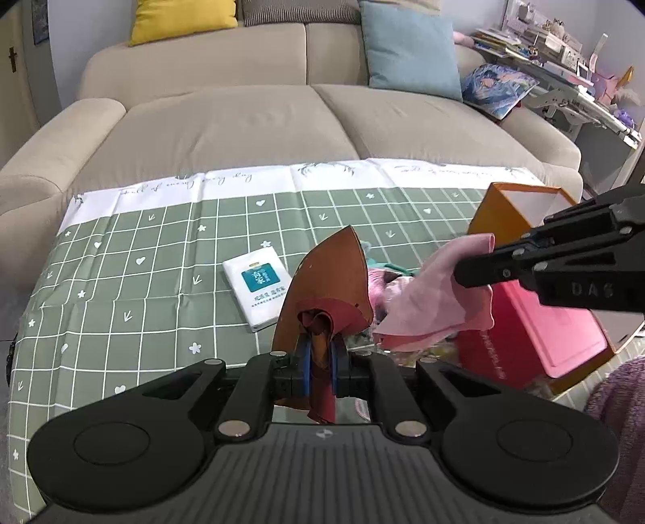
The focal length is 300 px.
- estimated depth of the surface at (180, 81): 86.8 centimetres
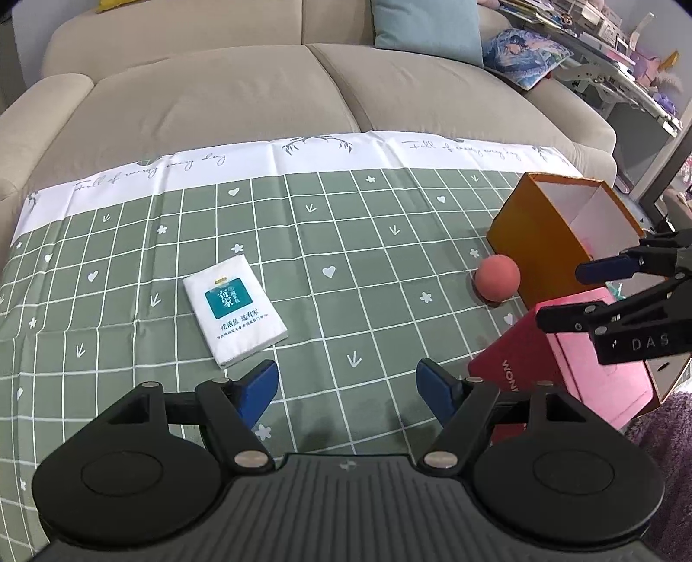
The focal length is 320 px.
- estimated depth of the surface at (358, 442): 24.6 centimetres
